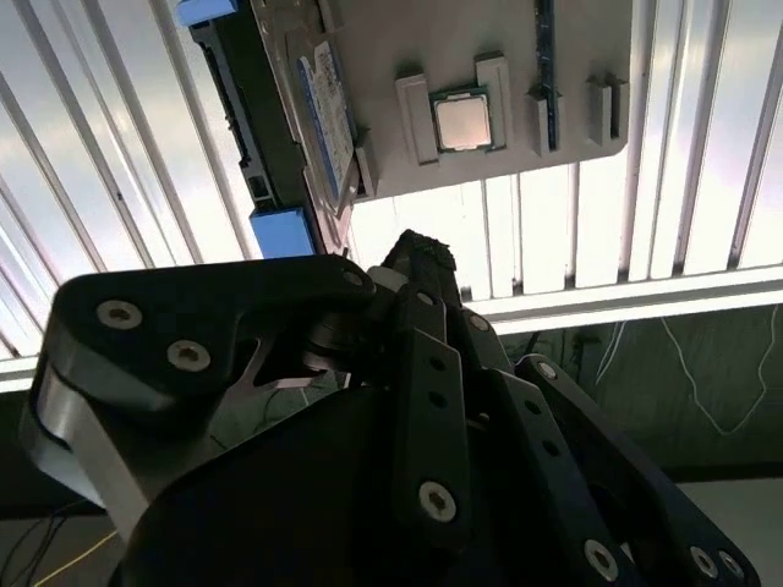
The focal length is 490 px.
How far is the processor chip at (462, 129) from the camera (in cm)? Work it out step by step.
Physical span ~ 3.3 cm
Endpoints: (459, 93), (465, 149)
Span in pixels = sqrt((465 - 459)**2 + (149 - 93)**2) = 56 px
Distance = focal length * physical span / span in pixels = 490 * 3.3 / 56 = 28.9 cm
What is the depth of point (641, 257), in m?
0.36
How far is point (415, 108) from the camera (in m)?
0.29
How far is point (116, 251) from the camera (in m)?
0.37
